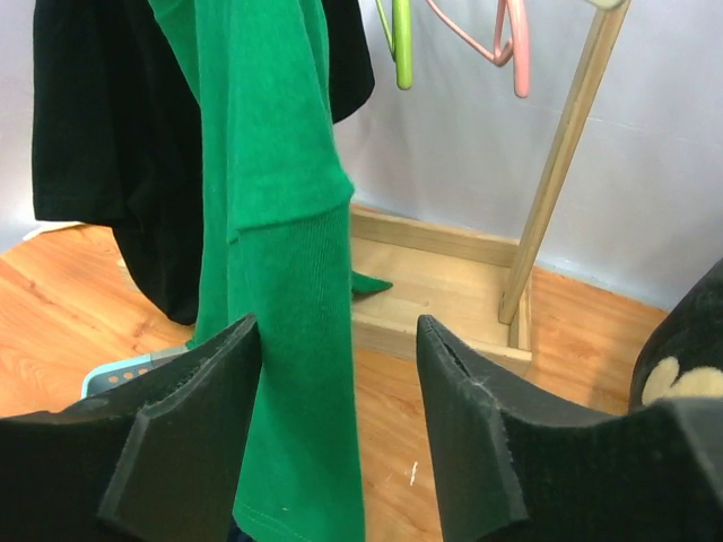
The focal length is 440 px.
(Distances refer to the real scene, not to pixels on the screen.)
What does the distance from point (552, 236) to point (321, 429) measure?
659 mm

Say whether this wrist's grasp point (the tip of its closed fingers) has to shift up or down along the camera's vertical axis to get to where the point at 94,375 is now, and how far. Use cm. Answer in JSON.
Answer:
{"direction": "down", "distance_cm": 8.9}

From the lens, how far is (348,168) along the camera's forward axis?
0.846m

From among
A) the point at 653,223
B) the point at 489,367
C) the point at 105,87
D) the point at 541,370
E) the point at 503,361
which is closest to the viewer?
the point at 489,367

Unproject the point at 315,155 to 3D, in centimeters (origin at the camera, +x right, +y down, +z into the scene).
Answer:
(-1.2, -3.1, 12.1)

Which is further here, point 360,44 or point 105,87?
point 360,44

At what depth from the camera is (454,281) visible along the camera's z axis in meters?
0.675

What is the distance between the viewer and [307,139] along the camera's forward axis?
0.120m

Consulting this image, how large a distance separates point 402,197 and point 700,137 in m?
0.444

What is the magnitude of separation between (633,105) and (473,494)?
0.630 meters

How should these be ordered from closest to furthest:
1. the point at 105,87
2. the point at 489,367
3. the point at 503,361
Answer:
the point at 489,367 < the point at 105,87 < the point at 503,361

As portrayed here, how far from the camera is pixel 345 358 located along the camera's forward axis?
14.2 cm

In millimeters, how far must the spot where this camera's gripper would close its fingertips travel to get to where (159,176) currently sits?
319

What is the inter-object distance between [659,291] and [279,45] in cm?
73.8

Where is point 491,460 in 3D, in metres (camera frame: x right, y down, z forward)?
(0.021, 0.030, 0.068)

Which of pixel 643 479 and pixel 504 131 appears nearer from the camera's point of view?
pixel 643 479

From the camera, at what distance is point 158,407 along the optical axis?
0.242ft

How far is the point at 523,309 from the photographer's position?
0.573 meters

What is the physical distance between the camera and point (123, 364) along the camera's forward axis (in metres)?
0.455

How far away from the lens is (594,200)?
64.7 cm

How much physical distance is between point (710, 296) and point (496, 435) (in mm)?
428

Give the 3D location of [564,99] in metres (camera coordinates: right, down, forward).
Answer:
(0.280, -0.229, 0.593)

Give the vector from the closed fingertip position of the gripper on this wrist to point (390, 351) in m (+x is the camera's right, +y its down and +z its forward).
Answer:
(0.048, 0.089, 0.420)

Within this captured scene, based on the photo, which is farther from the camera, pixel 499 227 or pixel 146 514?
pixel 499 227

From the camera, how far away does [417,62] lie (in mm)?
663

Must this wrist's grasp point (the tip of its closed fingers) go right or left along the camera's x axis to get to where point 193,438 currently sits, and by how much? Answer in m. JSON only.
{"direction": "left", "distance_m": 0.026}
